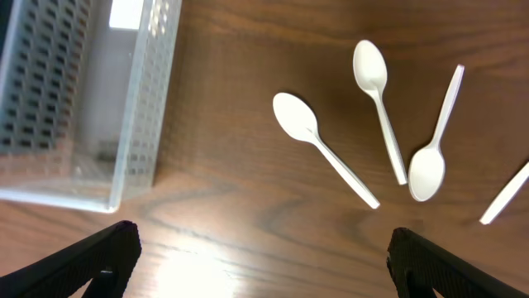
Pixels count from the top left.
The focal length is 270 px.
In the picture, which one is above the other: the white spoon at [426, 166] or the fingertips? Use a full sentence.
In the picture, the white spoon at [426, 166] is above the fingertips.

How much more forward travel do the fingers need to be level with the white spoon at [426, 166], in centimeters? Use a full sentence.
Ignoring sideways offset, the white spoon at [426, 166] is ahead of the fingertips along the approach axis by 19.6 centimeters.

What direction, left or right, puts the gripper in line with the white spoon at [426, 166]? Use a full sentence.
To center on the white spoon at [426, 166], the arm must translate right.

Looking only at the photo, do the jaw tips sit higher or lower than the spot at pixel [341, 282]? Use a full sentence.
In the photo, the jaw tips appear higher than the spot at pixel [341, 282].

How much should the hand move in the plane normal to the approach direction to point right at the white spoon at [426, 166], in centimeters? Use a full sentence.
To center the white spoon at [426, 166] on the tool axis, the gripper moves 18.6 centimeters right and 7.4 centimeters down.

